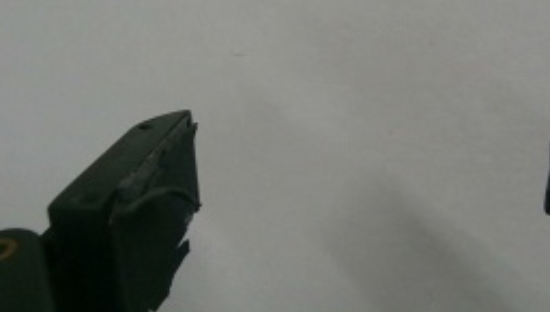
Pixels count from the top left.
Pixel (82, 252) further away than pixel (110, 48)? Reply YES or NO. NO
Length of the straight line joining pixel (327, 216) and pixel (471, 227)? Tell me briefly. Straight line: 4.3 centimetres.
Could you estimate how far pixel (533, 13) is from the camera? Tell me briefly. Close to 15.8 centimetres.
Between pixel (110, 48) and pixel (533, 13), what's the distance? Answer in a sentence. That's roughly 15.6 centimetres.
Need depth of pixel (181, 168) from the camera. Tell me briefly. Depth: 9.3 centimetres.
